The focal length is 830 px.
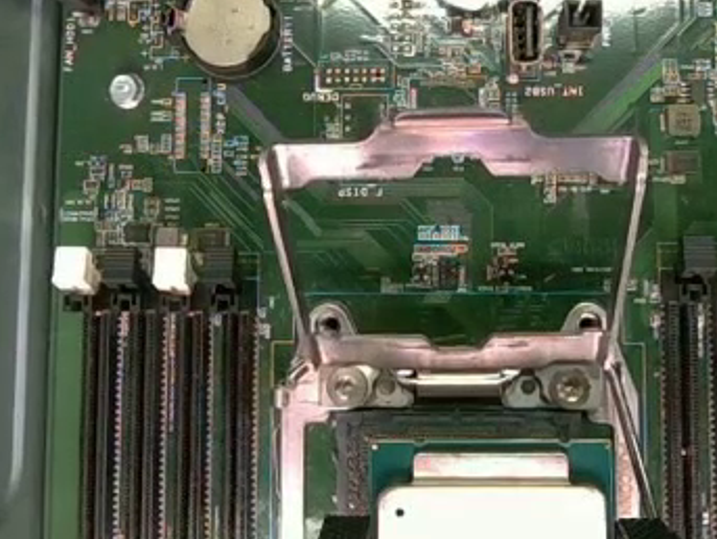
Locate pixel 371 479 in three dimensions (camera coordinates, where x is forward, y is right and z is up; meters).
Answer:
(0.161, 0.003, -0.039)

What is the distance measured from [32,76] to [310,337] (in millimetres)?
84

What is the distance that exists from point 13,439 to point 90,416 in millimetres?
16

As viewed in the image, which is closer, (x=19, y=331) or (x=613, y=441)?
(x=613, y=441)

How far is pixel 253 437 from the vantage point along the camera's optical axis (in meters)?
0.184

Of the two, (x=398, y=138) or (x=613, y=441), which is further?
(x=398, y=138)

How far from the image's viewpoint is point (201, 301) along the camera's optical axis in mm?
182

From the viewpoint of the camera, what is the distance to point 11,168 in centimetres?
17.9

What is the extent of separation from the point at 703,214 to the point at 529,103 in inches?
1.75

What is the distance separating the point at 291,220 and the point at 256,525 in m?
0.066

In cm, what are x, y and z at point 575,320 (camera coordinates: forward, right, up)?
(17.5, 4.6, -1.1)

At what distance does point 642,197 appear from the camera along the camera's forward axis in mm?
175

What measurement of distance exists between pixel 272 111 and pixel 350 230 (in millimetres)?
32

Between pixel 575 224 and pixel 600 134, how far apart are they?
2.1cm

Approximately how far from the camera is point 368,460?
0.530ft

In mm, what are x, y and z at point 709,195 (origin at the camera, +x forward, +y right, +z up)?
(173, 76, 16)

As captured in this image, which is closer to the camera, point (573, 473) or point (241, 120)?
point (573, 473)

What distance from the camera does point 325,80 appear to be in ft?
0.602

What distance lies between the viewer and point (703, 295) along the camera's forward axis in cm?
16.1

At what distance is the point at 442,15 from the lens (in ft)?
0.591

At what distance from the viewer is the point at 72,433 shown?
0.188m
